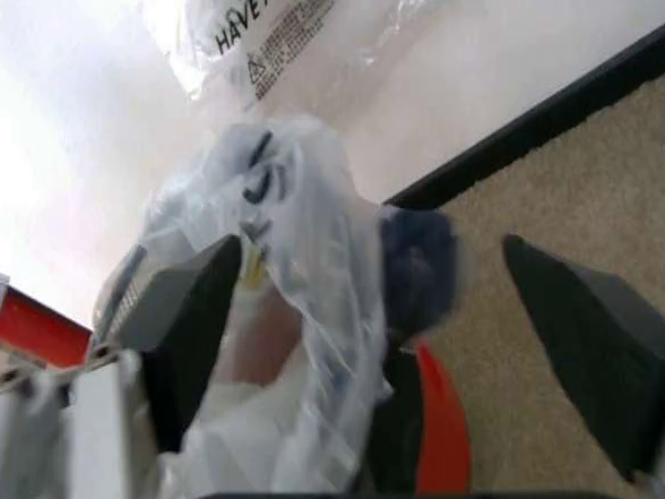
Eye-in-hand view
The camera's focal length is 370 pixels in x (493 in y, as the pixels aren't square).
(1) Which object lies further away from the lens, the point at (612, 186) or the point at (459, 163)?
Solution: The point at (459, 163)
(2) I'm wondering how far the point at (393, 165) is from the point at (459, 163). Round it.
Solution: 9 cm
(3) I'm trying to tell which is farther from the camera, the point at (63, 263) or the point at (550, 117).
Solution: The point at (63, 263)
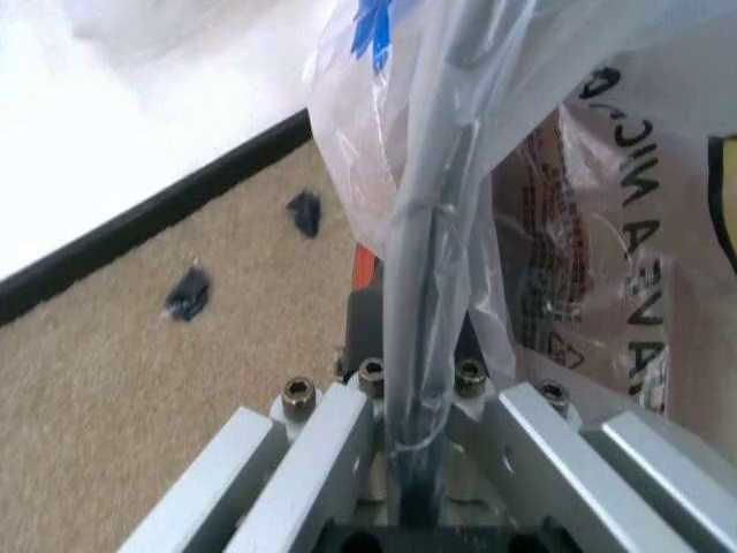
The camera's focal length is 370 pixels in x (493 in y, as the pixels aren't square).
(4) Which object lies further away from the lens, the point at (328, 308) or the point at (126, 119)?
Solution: The point at (328, 308)
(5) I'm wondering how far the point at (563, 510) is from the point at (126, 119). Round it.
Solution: 46 cm
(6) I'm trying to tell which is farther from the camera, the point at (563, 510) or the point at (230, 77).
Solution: The point at (230, 77)
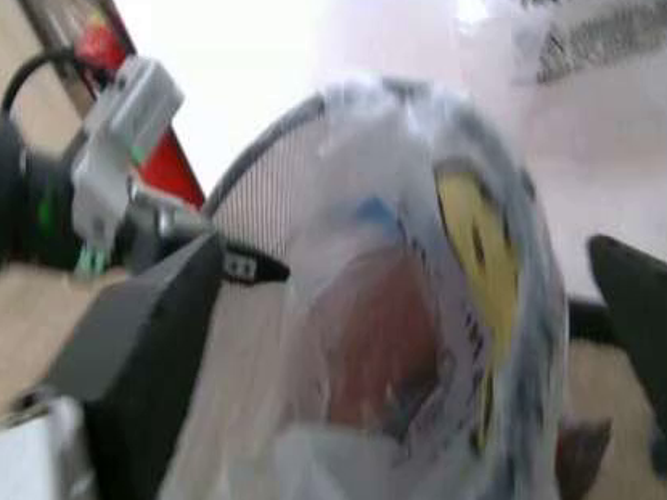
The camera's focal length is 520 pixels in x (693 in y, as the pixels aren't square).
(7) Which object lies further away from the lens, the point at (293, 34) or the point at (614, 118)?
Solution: The point at (293, 34)
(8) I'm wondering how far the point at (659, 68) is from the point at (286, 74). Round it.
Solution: 45 cm
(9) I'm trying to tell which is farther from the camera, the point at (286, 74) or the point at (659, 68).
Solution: The point at (286, 74)
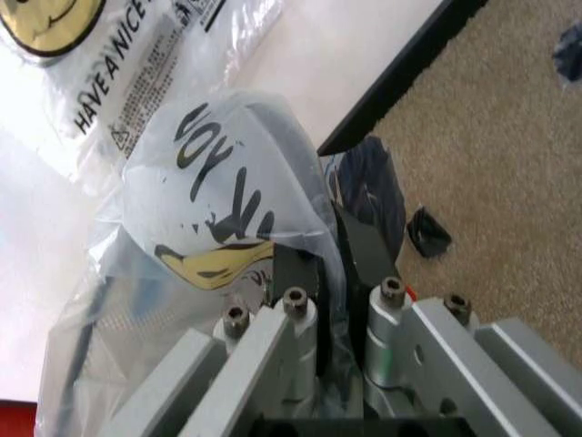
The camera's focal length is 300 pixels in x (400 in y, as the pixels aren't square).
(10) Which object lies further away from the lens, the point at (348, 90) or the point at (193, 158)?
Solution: The point at (348, 90)
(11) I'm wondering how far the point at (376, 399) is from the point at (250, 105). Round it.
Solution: 10 cm
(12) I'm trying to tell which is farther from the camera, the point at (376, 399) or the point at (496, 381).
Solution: The point at (376, 399)
